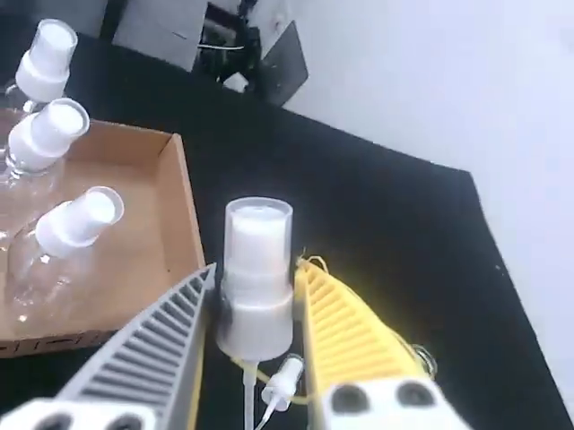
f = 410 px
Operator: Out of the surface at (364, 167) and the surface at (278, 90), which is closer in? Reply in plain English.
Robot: It's the surface at (364, 167).
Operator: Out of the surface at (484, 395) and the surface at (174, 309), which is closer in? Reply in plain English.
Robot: It's the surface at (174, 309).
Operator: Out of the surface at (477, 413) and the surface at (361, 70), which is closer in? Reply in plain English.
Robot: It's the surface at (477, 413).
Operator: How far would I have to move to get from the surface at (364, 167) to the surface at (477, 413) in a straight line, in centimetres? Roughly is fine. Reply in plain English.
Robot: The distance is about 34 cm.
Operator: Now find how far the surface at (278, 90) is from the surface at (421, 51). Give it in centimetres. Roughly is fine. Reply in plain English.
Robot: 42 cm
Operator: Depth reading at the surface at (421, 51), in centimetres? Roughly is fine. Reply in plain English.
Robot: Roughly 90 cm from the viewpoint.
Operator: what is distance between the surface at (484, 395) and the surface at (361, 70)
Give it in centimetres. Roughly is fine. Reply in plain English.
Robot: It comes to 79 cm.
